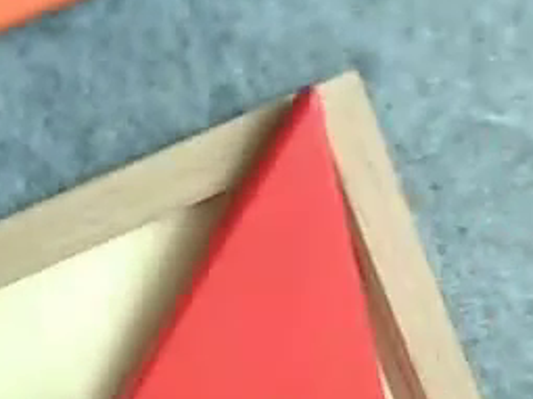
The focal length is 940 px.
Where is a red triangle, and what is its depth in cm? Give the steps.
Position in the image: (270, 329)
Endpoints: (163, 331), (361, 290)
Apparent size = sqrt((361 - 163)^2 + (331 - 290)^2) = 202 px
True size ≈ 3.4 cm
Distance = focal length * true size / apparent size = 940 * 3.4 / 202 = 15.8 cm
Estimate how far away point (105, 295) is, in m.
0.158
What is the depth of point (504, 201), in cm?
17.3
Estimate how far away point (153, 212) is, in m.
0.152
